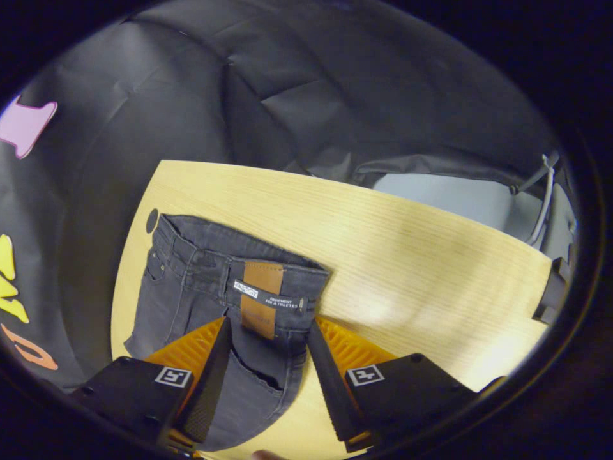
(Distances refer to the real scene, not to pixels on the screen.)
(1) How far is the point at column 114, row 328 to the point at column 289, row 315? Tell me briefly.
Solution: My estimate is 0.696 metres.
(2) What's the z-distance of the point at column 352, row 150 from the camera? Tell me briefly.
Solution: Estimated at 0.821 metres.
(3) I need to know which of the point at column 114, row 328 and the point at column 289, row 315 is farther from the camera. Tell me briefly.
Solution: The point at column 114, row 328 is further away.
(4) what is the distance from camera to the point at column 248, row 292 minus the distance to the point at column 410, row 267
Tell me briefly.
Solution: About 0.031 metres.
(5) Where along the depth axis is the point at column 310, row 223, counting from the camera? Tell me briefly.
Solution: I'd say 0.166 metres.
